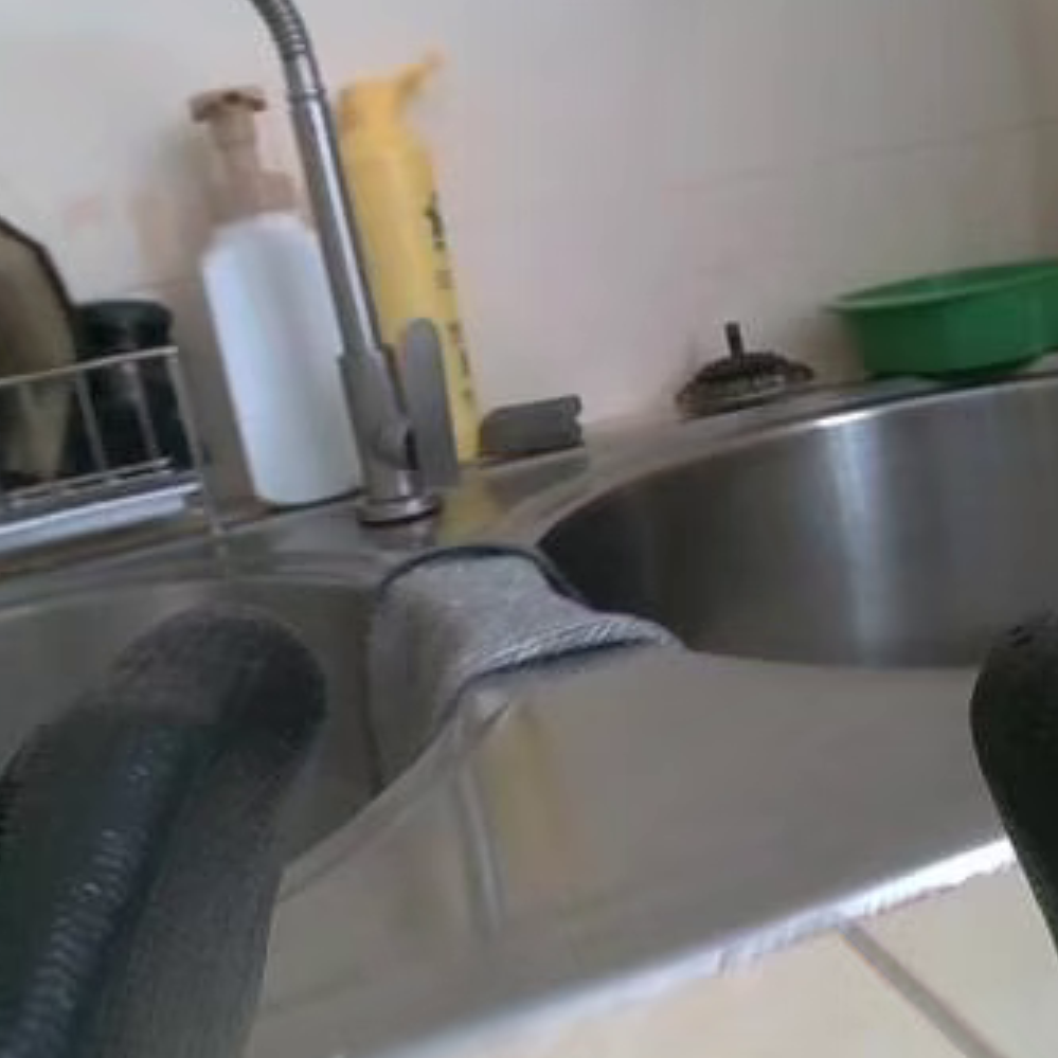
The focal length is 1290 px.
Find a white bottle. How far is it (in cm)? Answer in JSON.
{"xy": [265, 274], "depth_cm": 57.4}
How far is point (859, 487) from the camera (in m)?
0.62
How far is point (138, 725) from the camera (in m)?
0.08
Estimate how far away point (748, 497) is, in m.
0.60
